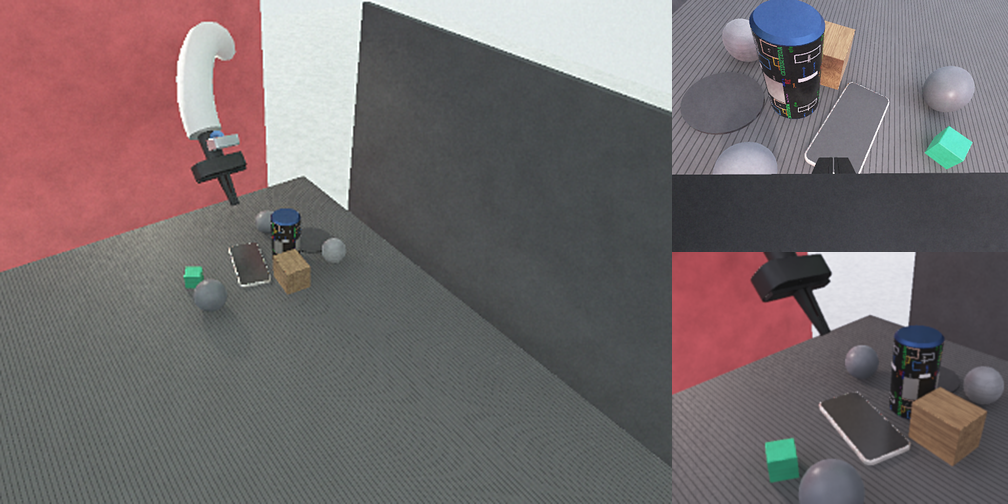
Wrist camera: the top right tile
distance camera the phone near (849, 127)
10.0 in.
From where this photo was taken, how far away is the coaster near (722, 103)?
9.8 in.
what is distance of the can near (789, 55) to the camera
6.5 in.
